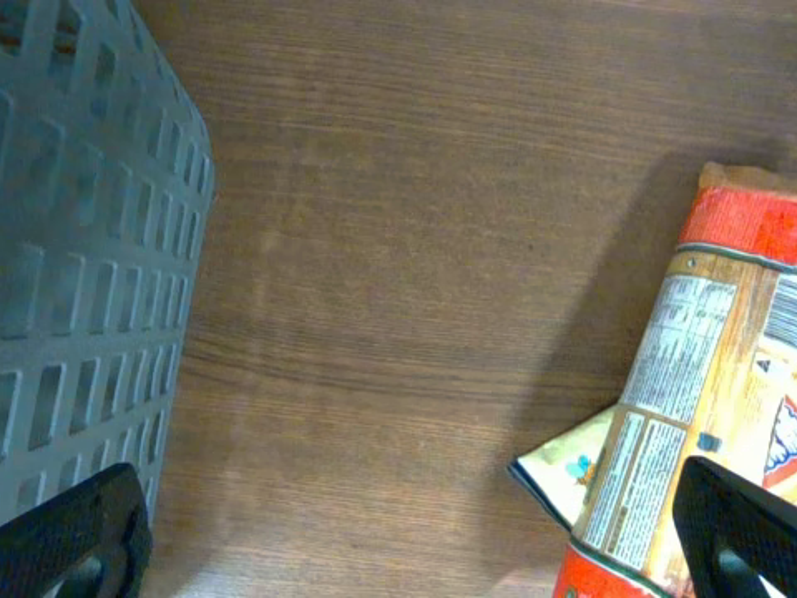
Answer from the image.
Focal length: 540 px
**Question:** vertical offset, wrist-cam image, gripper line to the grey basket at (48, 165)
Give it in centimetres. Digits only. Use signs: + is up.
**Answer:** 3.7

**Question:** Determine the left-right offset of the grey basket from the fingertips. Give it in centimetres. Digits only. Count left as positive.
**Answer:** 11.1

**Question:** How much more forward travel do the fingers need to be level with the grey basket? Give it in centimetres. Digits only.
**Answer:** 9.4

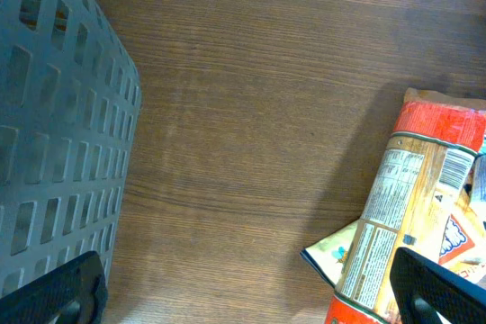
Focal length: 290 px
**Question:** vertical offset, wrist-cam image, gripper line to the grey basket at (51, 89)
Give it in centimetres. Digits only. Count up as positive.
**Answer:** 3.7

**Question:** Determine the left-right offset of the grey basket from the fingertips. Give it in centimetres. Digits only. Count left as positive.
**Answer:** 11.2

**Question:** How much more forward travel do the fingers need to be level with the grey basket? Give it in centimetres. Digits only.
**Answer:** 9.6

